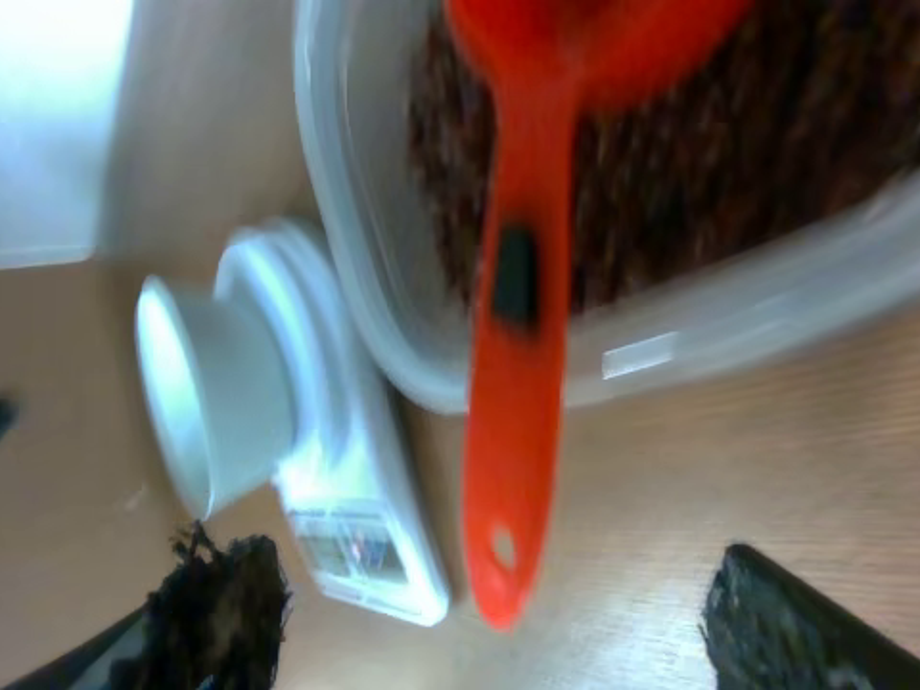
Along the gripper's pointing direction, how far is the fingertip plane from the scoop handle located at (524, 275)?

Approx. 27 mm.

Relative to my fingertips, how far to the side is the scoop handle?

Approximately 3 mm to the right.

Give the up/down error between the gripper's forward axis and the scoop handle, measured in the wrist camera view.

Looks like 38 mm up.

